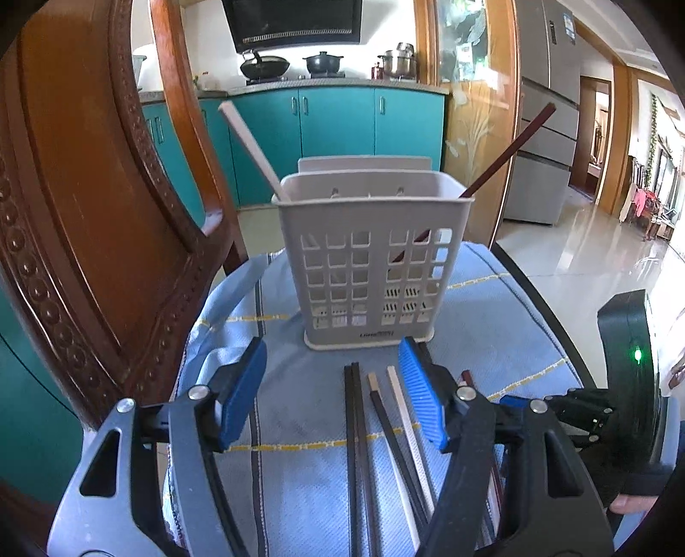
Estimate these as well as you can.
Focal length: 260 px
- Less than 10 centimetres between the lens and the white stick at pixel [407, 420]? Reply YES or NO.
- NO.
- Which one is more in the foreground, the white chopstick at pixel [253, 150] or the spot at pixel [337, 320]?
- The white chopstick at pixel [253, 150].
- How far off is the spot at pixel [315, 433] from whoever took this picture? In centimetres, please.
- 19.1 centimetres.
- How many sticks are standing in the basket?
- Two.
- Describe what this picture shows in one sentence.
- A gripper with blue pads reaches towards several dark and light sticks lying on a blue cloth, in front of a pale grey slotted basket that holds two more sticks, with a kitchen in the background.
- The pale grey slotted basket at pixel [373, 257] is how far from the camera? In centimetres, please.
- 19.8 centimetres.
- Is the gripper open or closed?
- It is open.
